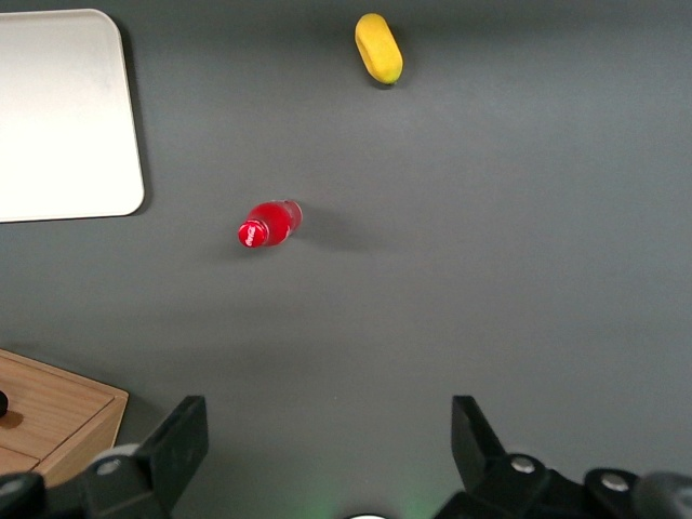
(1) What's the length of the vector from the cabinet @ (54, 415) to point (574, 276)? Use millimeters. Roughly is fine.
Solution: 769 millimeters
(2) From this vantage point, how far off is the cabinet @ (54, 415)? Use millimeters. Roughly is fine.
Solution: 565 millimeters
(3) How far is point (145, 358) from where the picture was taken? Use millimeters. Roughly is fine.
Solution: 647 millimeters
(4) For this image, determine the depth of point (539, 95). Use millimeters. Roughly is fine.
Solution: 568 millimeters
(5) Which is further off, point (366, 16) or point (574, 276)?
Solution: point (574, 276)
